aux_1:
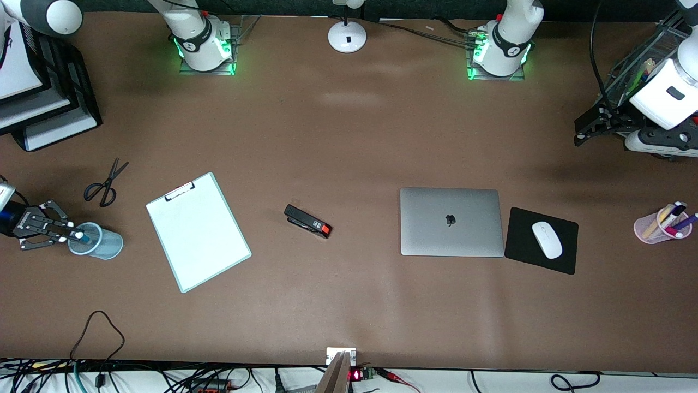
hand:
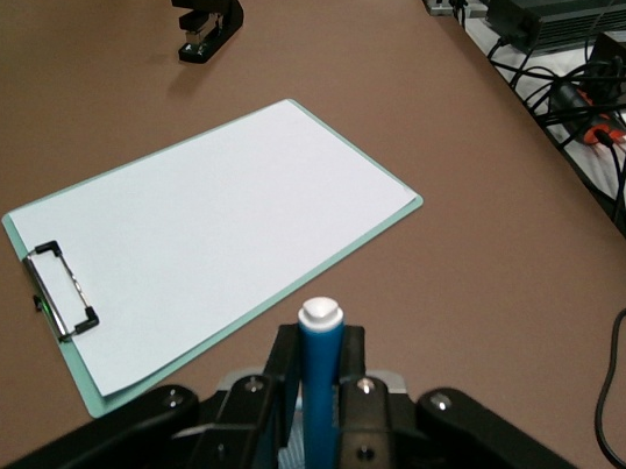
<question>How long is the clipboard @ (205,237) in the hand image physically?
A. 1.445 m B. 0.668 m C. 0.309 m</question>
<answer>C. 0.309 m</answer>
